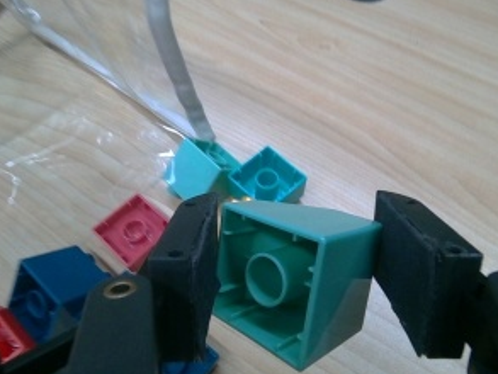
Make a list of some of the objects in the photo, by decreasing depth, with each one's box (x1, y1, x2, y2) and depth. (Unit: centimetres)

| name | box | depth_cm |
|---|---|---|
| red toy block | [93, 194, 168, 272] | 20.0 |
| blue toy block | [8, 246, 109, 343] | 16.1 |

